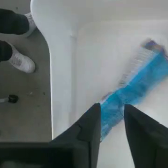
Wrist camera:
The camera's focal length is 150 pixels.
fingertip-to-blue bar seen at column 140, row 79 lateral offset (cm; positive means right): 3.1
the blue bar seen at column 140, row 79 depth (from camera) (cm): 15.5
